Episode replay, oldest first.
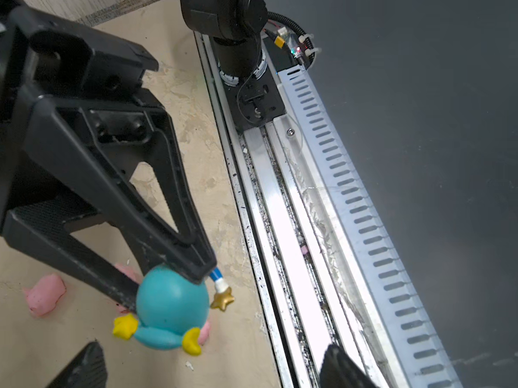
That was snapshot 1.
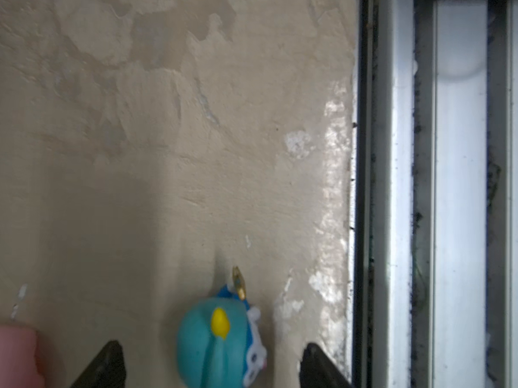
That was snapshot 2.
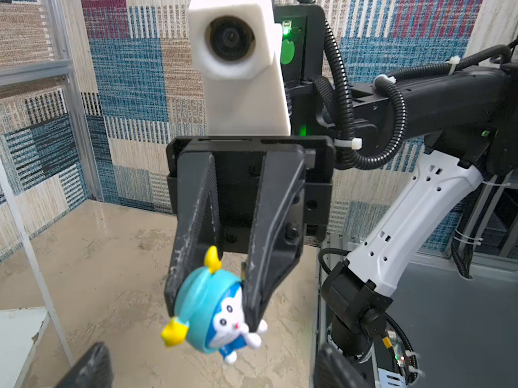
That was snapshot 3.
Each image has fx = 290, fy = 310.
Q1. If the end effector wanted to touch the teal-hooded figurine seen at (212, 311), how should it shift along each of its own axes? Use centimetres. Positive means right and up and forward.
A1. [0.0, 1.0, 1.0]

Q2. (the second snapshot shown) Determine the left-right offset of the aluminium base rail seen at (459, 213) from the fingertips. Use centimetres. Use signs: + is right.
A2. 10.4

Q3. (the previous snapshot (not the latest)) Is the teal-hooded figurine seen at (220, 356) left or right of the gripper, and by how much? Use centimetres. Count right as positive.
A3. 0.2

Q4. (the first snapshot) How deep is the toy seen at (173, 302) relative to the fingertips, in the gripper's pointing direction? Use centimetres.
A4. 1.6

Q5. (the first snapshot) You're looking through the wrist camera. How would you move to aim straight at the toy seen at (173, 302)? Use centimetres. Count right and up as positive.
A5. [-1.5, 0.8]

